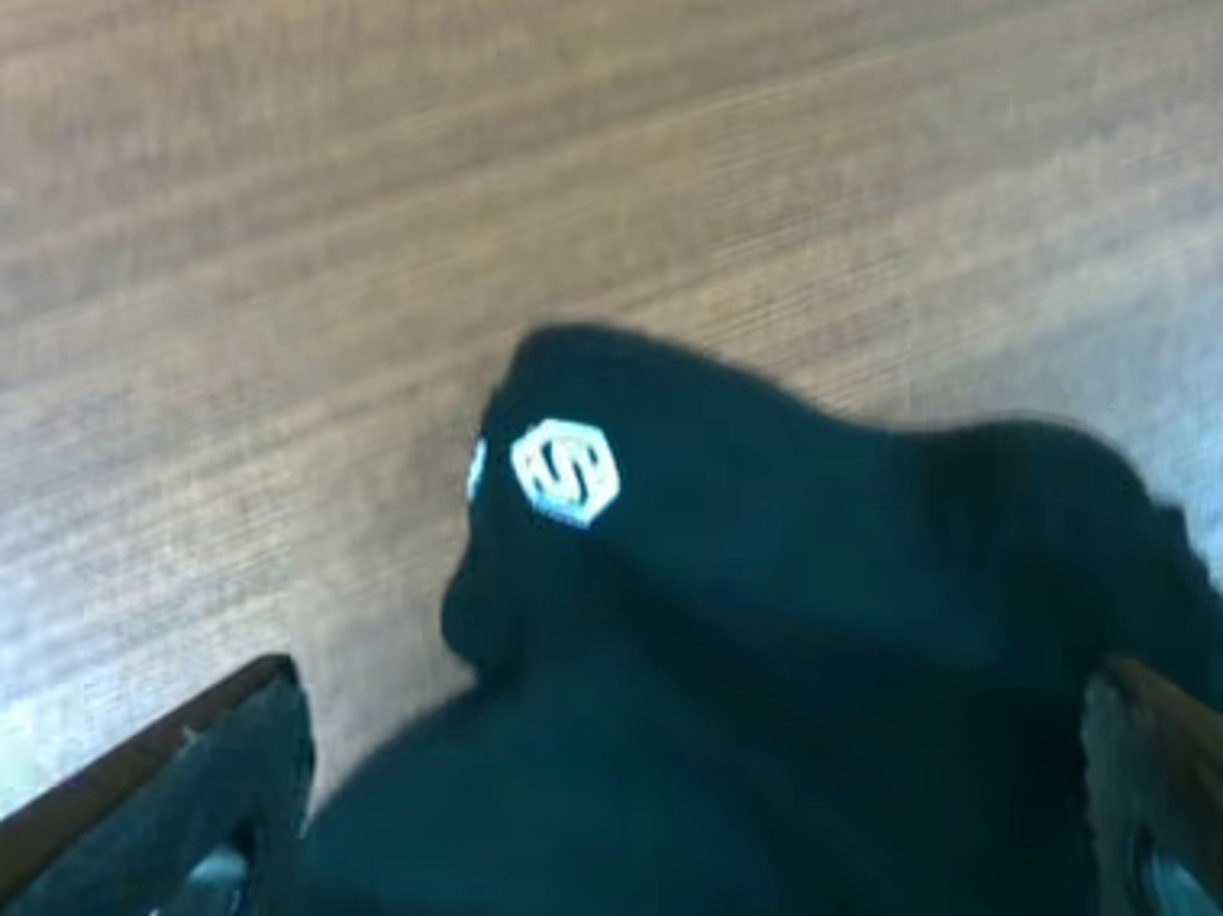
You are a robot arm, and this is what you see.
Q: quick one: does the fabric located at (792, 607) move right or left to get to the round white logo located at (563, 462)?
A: Left
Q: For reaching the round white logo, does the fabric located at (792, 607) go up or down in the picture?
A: Up
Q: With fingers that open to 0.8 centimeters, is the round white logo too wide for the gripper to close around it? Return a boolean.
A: True
